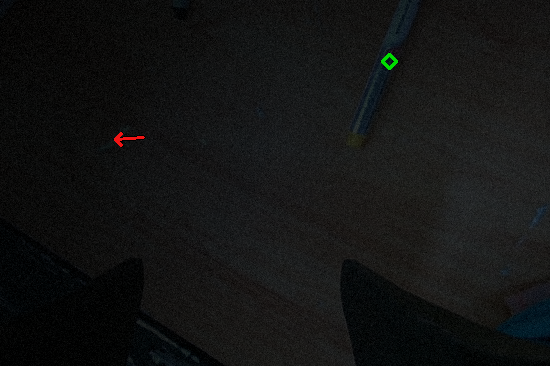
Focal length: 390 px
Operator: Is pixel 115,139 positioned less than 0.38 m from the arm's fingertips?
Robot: yes
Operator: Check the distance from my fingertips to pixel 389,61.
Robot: 0.137 m
